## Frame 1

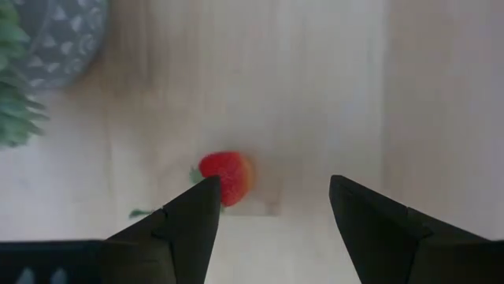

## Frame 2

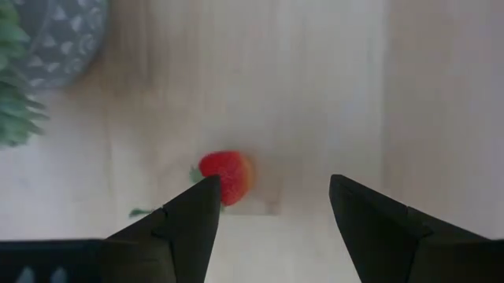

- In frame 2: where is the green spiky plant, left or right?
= left
